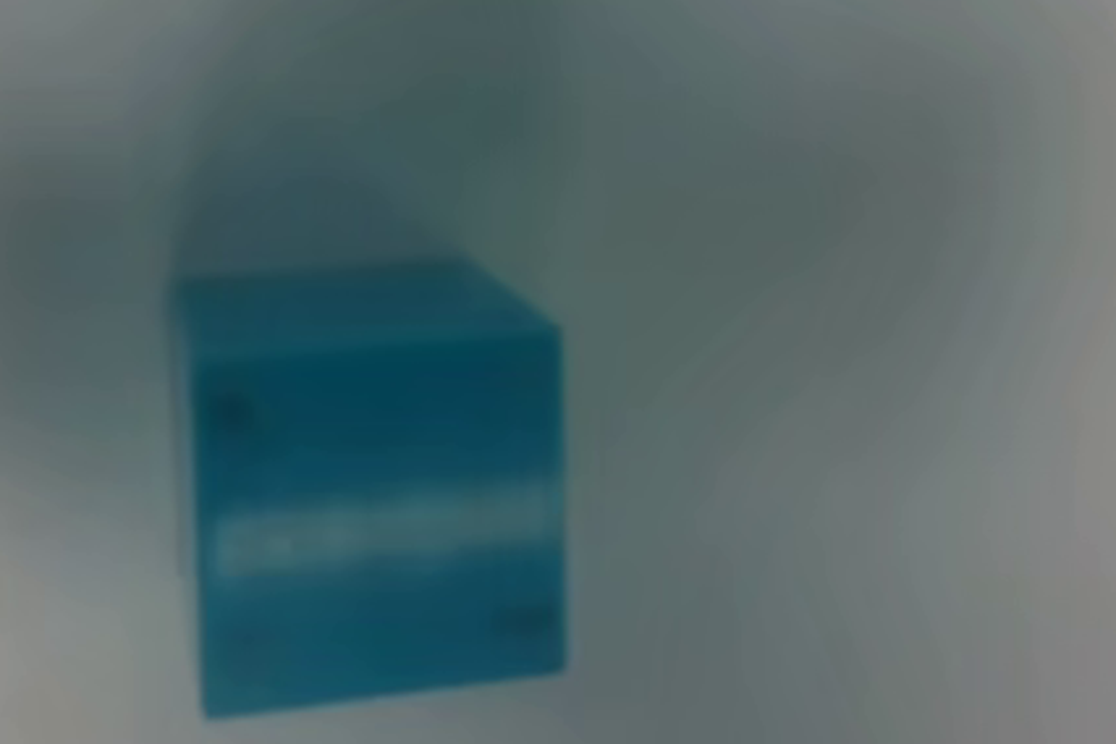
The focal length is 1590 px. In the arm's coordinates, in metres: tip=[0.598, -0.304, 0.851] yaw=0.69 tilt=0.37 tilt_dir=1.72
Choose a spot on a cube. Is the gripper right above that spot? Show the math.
Cube: at (373, 423)
Going straight down, the gripper lands at: (400, 474)
Offset right in the picture ≈ -0.003 m
Offset up in the picture ≈ 0.005 m
Picture right, in the arm's axes = (cos(yaw), sin(yaw)) = (cos(0.69), sin(0.69)) = (0.771, 0.637)
Picture up, in the arm's axes = (-sin(yaw), cos(yaw)) = (-0.637, 0.771)
Move = offset right * picture right + offset up * picture up = -0.003 * (0.771, 0.637) + 0.005 * (-0.637, 0.771) = (-0.005, 0.002) m
Goal = tip + move = (0.598, -0.304) + (-0.005, 0.002) = (0.593, -0.302) m
Length of the move = sqrt((-0.005)^2 + 0.002^2) = 0.005 m
Lined up (within 0.02 m)? 0.005 < 0.02, so yes
